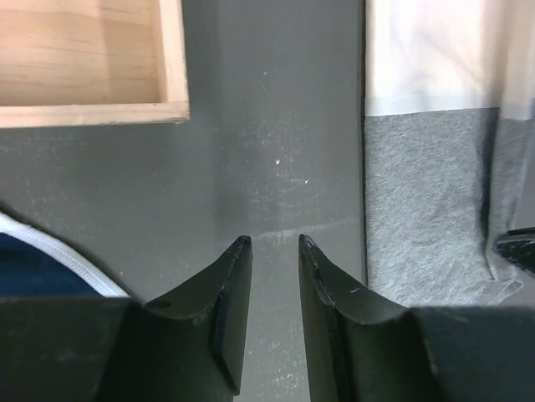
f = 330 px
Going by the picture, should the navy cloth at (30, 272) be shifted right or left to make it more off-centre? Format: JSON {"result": "left"}
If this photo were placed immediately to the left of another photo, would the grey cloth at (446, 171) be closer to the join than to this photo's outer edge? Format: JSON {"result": "yes"}
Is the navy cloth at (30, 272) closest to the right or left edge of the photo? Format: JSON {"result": "left"}
